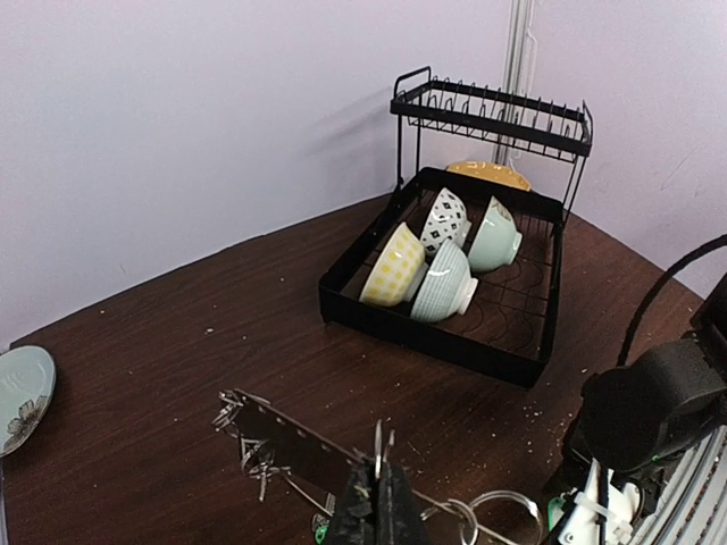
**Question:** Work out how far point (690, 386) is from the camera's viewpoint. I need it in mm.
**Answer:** 138mm

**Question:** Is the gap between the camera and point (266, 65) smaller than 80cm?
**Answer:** yes

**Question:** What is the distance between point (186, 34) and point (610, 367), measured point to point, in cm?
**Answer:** 73.9cm

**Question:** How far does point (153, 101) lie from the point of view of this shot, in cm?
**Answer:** 43.5cm

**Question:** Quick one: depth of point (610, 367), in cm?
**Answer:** 44.3cm

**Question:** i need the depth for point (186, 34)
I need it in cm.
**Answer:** 40.7cm

